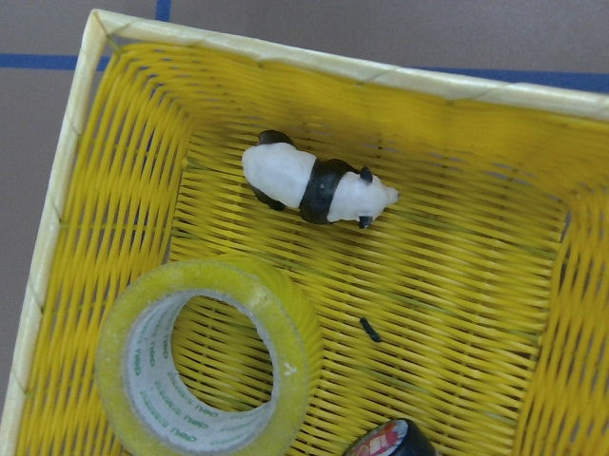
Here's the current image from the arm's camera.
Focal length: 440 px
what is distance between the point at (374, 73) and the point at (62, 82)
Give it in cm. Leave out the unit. 22.8
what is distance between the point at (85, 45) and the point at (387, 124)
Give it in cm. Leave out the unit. 16.2
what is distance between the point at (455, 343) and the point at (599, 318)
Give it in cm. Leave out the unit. 7.1
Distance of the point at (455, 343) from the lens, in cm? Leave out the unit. 24.5
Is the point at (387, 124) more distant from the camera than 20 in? No
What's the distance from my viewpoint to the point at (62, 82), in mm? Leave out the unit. 301
